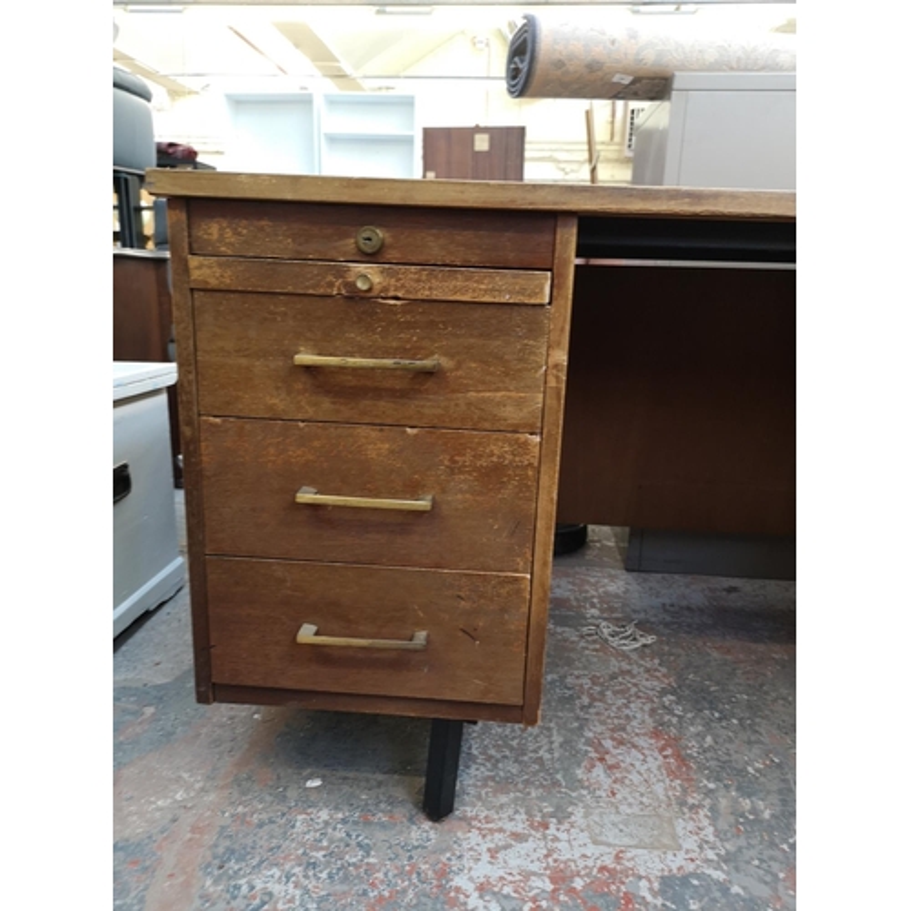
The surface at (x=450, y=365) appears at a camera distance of 810 millimeters.
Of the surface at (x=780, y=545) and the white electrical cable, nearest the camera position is the white electrical cable.
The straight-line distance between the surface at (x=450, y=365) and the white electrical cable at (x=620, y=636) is 742 millimeters.
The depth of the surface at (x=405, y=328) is 805 millimeters.
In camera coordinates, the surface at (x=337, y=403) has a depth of 823 millimeters.
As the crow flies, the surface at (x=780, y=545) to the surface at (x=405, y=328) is 1111 millimeters.
